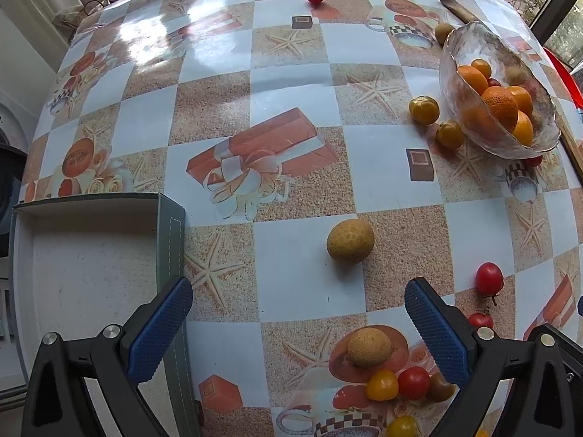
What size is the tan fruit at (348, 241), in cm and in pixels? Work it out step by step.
True span ≈ 2.7 cm
Endpoints: (327, 241), (374, 241)
Apparent span = 374 - 327 = 47 px
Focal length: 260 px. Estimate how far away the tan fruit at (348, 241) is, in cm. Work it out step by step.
Depth = focal length * true span / apparent span = 260 * 2.7 / 47 = 14.9 cm
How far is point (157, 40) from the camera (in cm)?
21.4
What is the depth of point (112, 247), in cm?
15.7
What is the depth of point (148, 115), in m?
0.187
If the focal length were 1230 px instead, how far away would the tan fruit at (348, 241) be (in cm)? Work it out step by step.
Depth = focal length * true span / apparent span = 1230 * 2.7 / 47 = 70.7 cm
